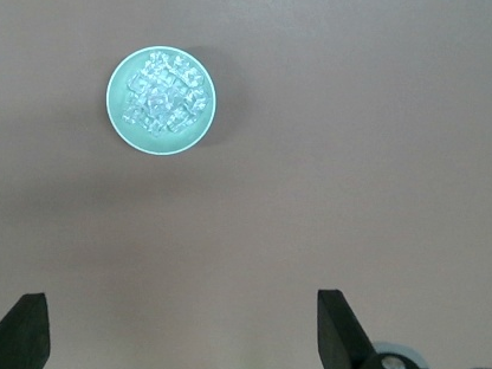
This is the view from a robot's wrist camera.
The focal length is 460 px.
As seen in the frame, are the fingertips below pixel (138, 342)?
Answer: No.
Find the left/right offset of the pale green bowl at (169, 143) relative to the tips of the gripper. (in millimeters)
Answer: 41 millimetres to the left.
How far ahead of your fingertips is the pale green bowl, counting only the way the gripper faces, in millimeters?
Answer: 430 millimetres along the approach axis.
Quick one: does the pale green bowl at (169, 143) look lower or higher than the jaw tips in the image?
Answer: In the image, the pale green bowl at (169, 143) appears higher than the jaw tips.
